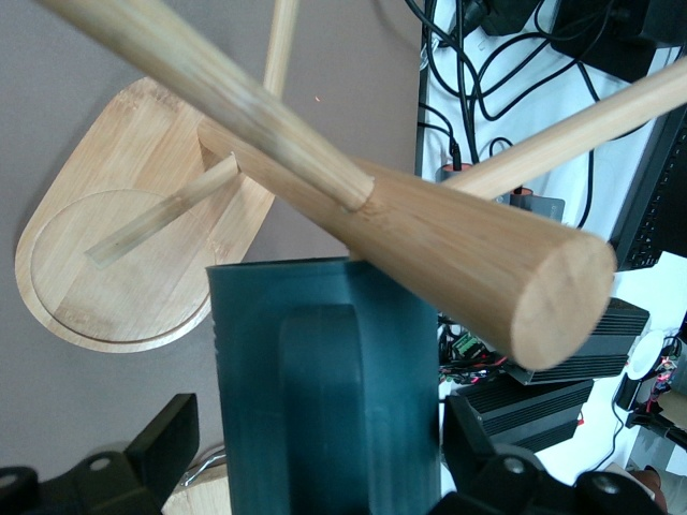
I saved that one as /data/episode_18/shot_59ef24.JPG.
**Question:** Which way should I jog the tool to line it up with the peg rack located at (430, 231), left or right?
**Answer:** My answer: right.

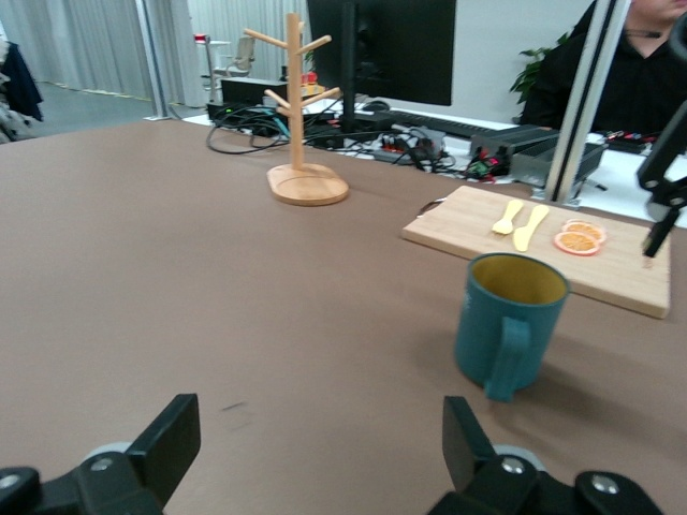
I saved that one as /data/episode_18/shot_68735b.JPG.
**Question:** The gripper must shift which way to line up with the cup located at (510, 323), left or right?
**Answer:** Right, judging by the image.

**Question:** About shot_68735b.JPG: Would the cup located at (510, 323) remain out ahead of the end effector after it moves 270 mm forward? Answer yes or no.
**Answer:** no

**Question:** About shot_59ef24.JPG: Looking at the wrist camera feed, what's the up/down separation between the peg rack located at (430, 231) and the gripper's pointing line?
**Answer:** Looks like 75 mm up.

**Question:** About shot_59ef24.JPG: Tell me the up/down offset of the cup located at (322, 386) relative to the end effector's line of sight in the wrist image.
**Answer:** Roughly 37 mm up.

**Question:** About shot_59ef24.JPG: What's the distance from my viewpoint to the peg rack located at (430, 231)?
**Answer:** I'd estimate 78 mm.

